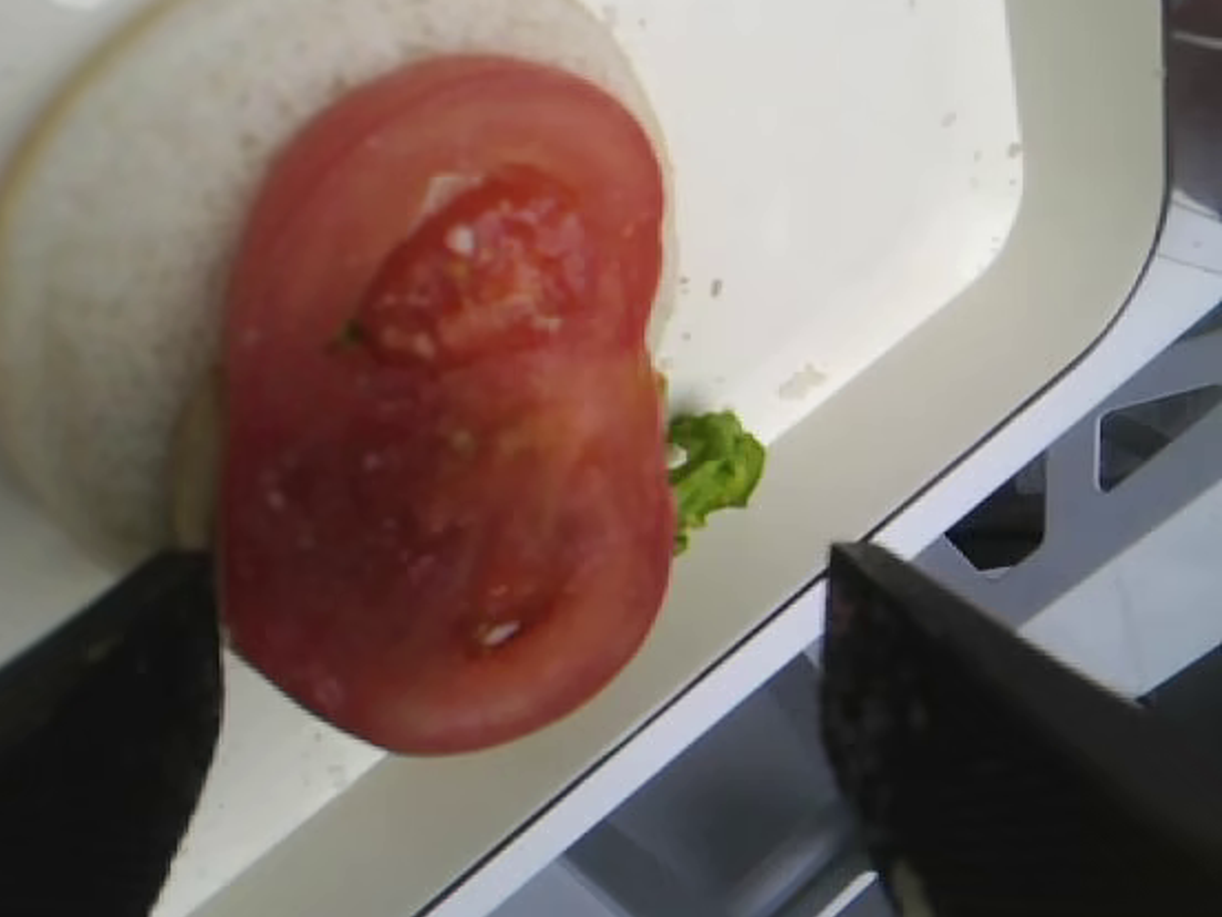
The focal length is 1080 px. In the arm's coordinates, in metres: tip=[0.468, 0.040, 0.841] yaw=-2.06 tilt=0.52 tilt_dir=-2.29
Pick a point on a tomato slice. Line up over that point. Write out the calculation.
Tomato slice: pixel (448, 523)
Going straight down, the gripper lands at: (435, 520)
Offset right in the picture ≈ 0.002 m
Offset up in the picture ≈ -0.001 m
Picture right, in the arm's axes = (cos(yaw), sin(yaw)) = (cos(-2.06), sin(-2.06)) = (-0.470, -0.883)
Picture up, in the arm's axes = (-sin(yaw), cos(yaw)) = (0.883, -0.470)
Move = offset right * picture right + offset up * picture up = 0.002 * (-0.470, -0.883) + (-0.001) * (0.883, -0.470) = (-0.002, -0.001) m
New position = tip + move = (0.468, 0.040) + (-0.002, -0.001) = (0.466, 0.039) m
Distance to move = sqrt((-0.002)^2 + (-0.001)^2) = 0.002 m
Lined up before the move (within 0.02 m)? 0.002 < 0.02, so yes
